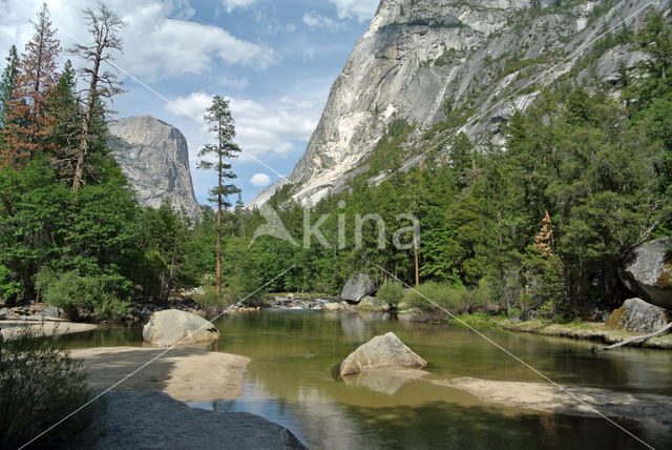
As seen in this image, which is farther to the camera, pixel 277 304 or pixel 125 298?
pixel 277 304

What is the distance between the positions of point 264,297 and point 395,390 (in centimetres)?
3444

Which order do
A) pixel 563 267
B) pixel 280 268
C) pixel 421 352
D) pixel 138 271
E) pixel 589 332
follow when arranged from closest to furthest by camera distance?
1. pixel 421 352
2. pixel 589 332
3. pixel 563 267
4. pixel 138 271
5. pixel 280 268

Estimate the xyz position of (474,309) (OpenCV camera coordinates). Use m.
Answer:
(10.85, 6.64, 33.28)

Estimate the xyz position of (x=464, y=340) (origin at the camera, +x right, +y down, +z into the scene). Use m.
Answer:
(6.70, 5.99, 22.06)

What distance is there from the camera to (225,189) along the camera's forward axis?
36062 mm

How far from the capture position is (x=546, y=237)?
2875cm

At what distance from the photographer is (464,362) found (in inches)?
635

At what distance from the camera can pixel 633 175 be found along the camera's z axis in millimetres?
22641

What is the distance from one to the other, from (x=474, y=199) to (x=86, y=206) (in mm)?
36624

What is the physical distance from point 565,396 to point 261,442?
8437mm

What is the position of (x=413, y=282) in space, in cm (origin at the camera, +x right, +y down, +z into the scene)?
(882, 654, 4844)

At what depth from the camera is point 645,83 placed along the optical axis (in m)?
35.5

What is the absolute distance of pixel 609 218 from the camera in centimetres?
2212

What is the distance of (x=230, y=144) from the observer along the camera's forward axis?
3634 cm

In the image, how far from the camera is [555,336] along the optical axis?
23406 mm

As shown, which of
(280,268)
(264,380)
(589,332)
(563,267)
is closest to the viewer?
(264,380)

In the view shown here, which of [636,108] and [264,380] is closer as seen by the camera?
[264,380]

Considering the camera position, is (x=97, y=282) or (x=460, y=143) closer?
(x=97, y=282)

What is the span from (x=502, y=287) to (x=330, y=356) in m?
17.9

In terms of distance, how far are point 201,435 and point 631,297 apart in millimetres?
24614

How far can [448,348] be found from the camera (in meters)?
19.3

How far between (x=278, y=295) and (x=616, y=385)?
46986 mm
